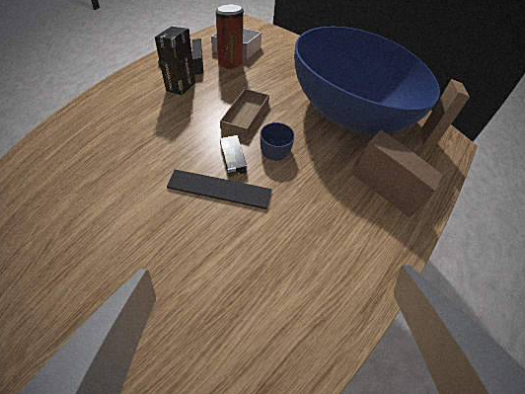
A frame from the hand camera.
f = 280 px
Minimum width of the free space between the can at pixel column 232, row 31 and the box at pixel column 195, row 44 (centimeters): 3.2 centimetres
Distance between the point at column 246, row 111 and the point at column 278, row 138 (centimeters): 8.7 centimetres
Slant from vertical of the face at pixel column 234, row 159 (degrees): 90 degrees
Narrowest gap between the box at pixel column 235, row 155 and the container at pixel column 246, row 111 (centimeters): 1.4 centimetres
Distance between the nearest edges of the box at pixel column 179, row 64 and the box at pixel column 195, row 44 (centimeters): 2.3 centimetres
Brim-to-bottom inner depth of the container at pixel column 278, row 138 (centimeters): 3.2 centimetres
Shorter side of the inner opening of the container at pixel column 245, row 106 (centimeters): 4.5 centimetres
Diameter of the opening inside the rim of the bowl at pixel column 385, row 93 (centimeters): 25.0 centimetres
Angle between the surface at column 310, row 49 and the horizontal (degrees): 73 degrees
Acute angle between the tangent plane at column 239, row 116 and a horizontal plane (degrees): 1 degree
